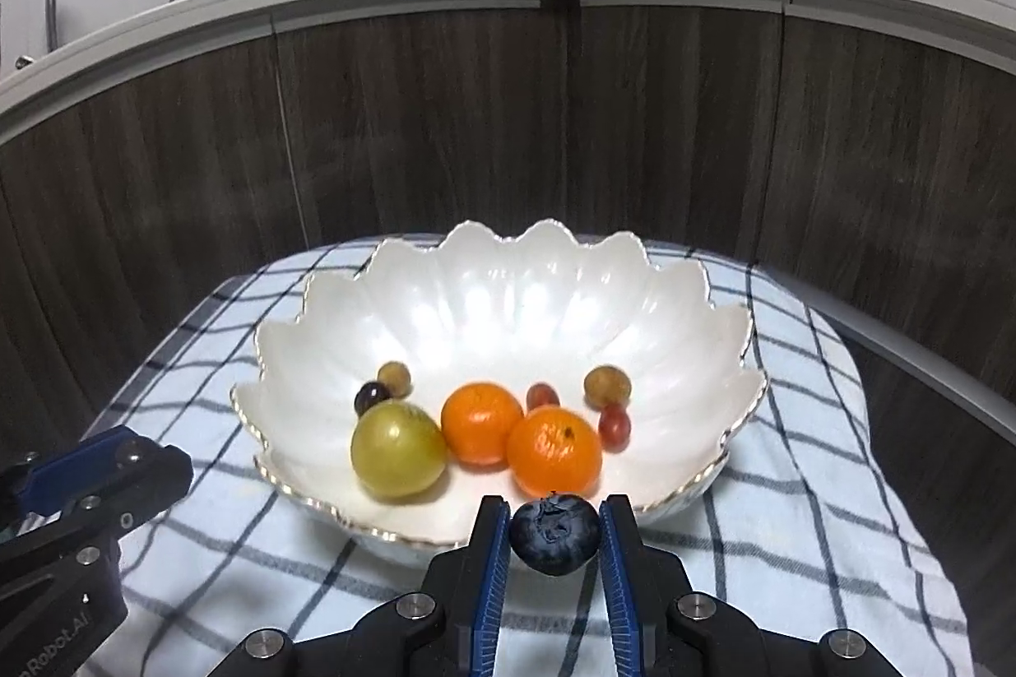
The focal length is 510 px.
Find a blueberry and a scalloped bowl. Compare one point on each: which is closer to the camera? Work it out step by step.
Blueberry: pixel (555, 535), depth ~ 11.3 cm
Scalloped bowl: pixel (514, 301), depth ~ 37.3 cm
Depths: 11.3 < 37.3
Answer: blueberry
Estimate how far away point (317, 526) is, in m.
0.24
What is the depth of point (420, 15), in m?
0.54
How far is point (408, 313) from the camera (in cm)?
35.6
